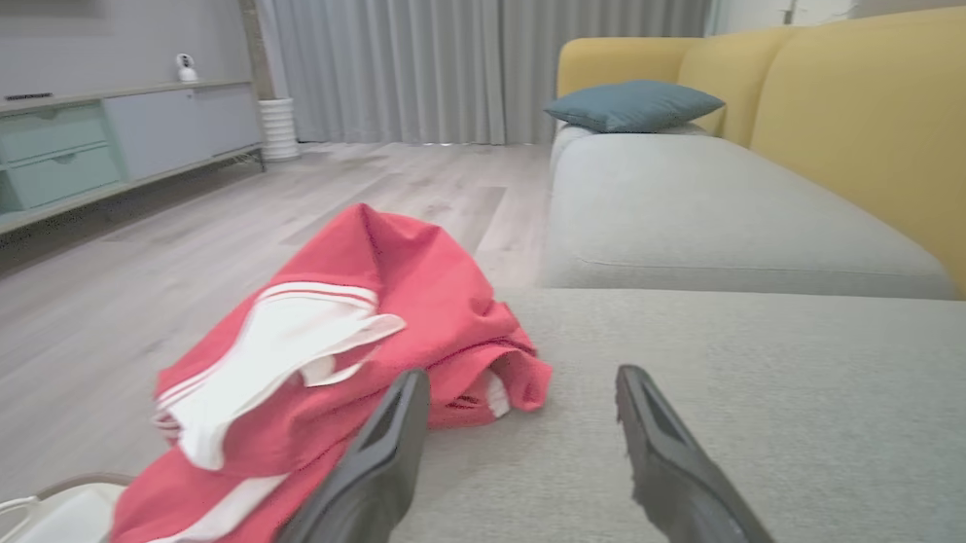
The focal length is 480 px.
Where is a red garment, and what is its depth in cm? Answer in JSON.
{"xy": [442, 281], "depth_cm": 31.6}
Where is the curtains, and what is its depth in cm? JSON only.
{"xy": [481, 58], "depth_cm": 338.1}
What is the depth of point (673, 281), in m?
0.640
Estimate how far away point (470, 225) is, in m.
1.894
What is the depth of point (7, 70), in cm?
166.0
